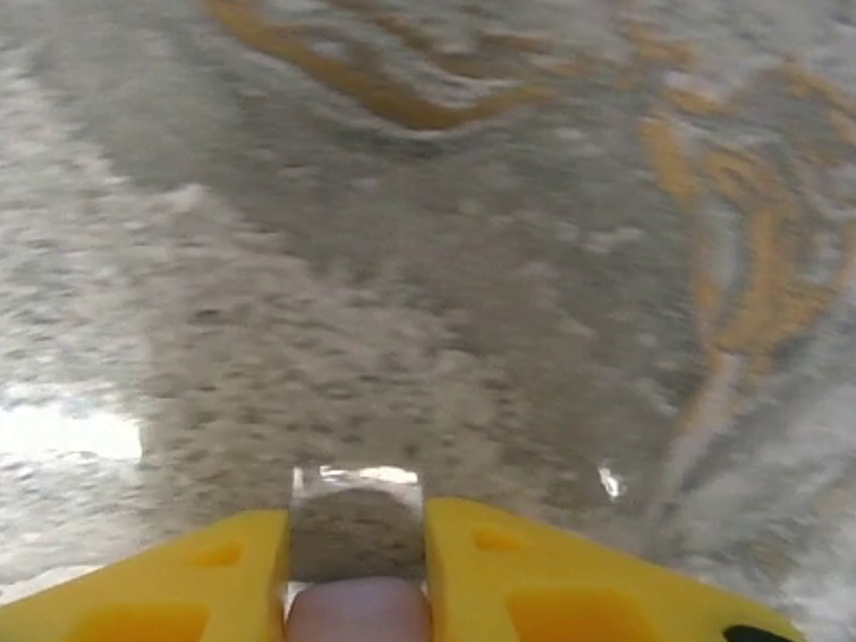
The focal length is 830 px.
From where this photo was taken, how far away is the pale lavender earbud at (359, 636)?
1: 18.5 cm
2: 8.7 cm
2
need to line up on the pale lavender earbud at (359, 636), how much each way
0.0 cm right, then 0.4 cm down
